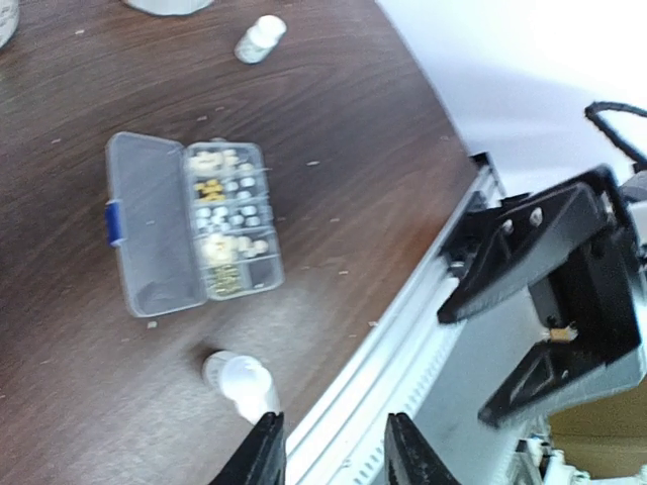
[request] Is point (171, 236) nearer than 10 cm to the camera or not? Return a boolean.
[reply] False
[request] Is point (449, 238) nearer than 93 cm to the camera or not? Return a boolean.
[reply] True
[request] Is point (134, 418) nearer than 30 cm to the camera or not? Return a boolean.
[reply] True
